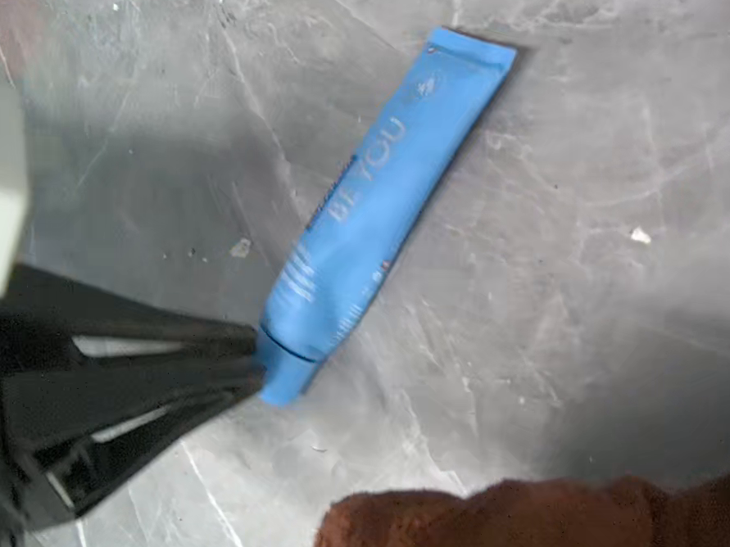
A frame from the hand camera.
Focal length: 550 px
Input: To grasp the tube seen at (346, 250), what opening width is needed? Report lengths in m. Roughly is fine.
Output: 0.03 m
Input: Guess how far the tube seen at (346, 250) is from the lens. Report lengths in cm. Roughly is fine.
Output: 21 cm
